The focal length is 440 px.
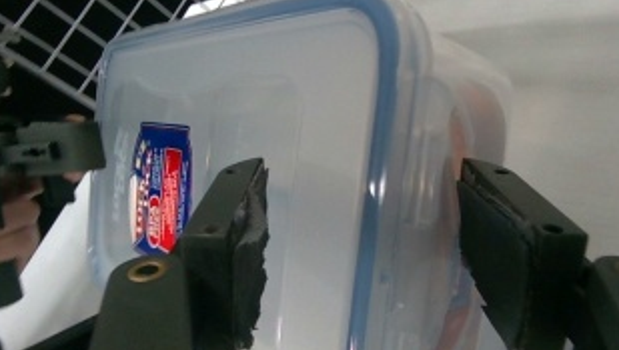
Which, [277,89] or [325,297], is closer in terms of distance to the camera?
[325,297]

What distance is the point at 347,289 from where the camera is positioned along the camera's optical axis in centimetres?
8.4

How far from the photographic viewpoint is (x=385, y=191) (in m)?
0.080

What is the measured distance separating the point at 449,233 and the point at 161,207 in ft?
0.430

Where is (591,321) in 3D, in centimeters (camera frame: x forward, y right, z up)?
(6.4, 4.3, -2.2)

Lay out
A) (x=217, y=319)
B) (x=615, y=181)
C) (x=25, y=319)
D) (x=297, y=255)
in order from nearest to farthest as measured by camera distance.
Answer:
(x=217, y=319)
(x=297, y=255)
(x=615, y=181)
(x=25, y=319)

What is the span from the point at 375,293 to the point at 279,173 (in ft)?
0.128

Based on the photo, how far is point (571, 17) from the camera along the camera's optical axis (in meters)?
0.161

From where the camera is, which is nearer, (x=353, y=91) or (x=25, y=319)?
(x=353, y=91)

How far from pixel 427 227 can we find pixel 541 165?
7.6 cm

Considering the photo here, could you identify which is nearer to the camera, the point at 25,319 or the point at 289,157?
the point at 289,157

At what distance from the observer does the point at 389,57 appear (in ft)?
0.269

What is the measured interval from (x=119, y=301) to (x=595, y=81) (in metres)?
0.157

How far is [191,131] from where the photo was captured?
0.164 meters

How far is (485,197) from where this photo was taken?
8.5 centimetres

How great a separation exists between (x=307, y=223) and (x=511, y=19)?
5.61 inches

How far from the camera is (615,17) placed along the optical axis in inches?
5.85

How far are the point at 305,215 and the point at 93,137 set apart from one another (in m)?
0.154

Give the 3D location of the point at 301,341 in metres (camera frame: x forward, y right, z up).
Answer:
(0.092, -0.002, -0.035)

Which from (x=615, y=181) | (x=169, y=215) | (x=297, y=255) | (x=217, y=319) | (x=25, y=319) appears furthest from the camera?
(x=25, y=319)

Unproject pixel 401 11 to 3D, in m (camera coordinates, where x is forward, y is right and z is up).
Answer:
(0.083, 0.018, 0.032)

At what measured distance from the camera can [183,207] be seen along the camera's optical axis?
0.568ft

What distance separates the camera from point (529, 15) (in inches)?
6.85
